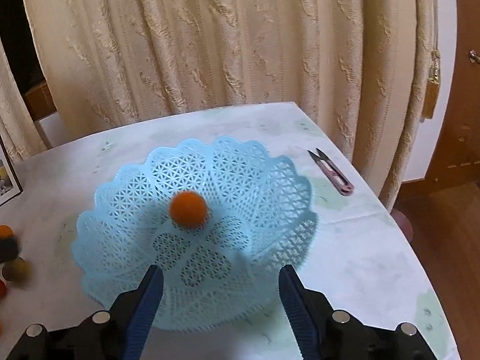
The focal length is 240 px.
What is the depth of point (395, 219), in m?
1.046
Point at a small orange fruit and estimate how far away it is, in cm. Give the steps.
Pixel: (187, 209)
Endpoints: (170, 204), (206, 213)
Apparent size = √((206 − 170)² + (213 − 204)²) = 37 px
Actual size ≈ 3.7 cm
Depth = focal length × actual size ÷ apparent size = 240 × 3.7 ÷ 37 = 24.0 cm
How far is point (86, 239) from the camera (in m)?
0.194
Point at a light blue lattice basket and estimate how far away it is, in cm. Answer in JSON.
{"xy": [220, 270], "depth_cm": 21.0}
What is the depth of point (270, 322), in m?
0.170
